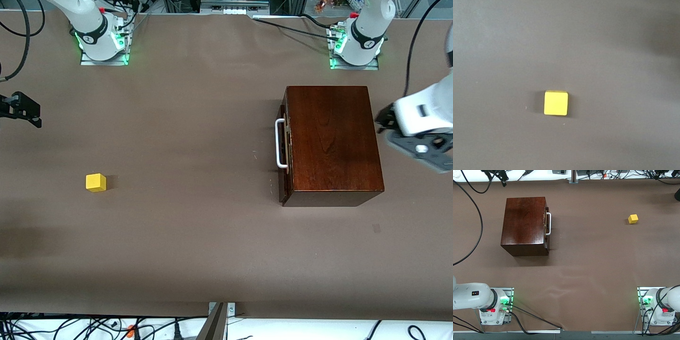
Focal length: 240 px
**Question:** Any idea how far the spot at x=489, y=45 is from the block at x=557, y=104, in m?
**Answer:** 0.210 m

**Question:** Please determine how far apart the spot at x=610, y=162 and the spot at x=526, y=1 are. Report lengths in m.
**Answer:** 0.428 m

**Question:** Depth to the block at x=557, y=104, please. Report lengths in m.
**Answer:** 0.520 m

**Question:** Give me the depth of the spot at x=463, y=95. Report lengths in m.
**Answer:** 0.562 m

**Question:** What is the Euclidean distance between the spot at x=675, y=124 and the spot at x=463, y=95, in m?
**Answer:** 0.509 m

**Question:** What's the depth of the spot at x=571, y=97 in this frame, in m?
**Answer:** 0.569 m

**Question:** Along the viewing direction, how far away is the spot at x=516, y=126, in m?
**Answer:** 0.569 m

